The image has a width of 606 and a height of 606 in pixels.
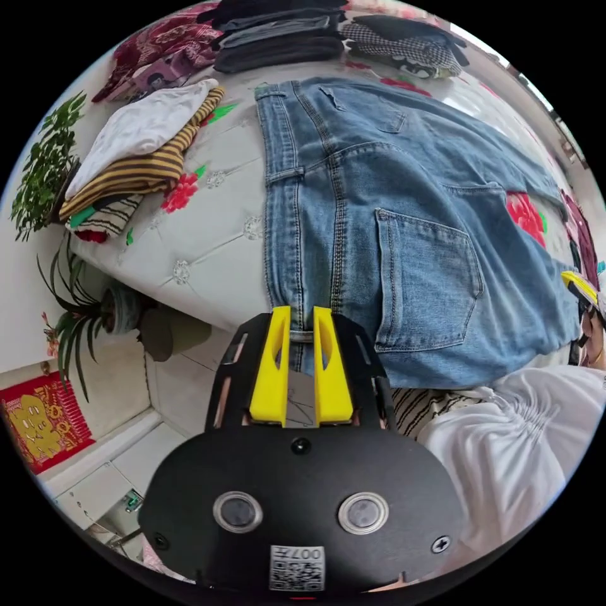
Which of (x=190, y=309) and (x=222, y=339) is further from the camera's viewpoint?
(x=222, y=339)

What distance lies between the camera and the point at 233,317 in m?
0.204

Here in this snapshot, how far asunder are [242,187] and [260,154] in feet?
0.202

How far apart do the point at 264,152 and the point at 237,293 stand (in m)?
0.204

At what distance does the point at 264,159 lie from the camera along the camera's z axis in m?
0.191

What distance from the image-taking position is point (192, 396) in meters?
1.114

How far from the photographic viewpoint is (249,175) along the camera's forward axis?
7.62 inches

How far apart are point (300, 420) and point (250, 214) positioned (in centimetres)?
117.4

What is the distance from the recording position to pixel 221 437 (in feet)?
0.150

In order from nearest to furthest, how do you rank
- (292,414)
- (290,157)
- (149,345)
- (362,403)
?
(362,403) < (290,157) < (149,345) < (292,414)

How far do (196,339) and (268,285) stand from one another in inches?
38.04

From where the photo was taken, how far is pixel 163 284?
0.681 feet

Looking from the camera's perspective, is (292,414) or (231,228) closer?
(231,228)

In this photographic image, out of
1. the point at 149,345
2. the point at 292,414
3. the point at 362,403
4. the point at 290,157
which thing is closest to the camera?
the point at 362,403

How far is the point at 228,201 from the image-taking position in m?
0.195

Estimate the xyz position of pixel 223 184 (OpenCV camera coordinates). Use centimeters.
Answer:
(-11.4, -17.0, 19.5)

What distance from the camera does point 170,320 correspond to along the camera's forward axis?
0.727m

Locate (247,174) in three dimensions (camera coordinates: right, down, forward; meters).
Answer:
(-0.080, -0.181, 0.194)

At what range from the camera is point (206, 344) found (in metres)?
1.080

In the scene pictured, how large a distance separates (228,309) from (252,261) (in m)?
0.065

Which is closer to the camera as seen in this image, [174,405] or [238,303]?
[238,303]

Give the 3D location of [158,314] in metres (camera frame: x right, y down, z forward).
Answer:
(-0.741, 0.033, 0.708)

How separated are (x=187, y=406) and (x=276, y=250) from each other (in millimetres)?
1592
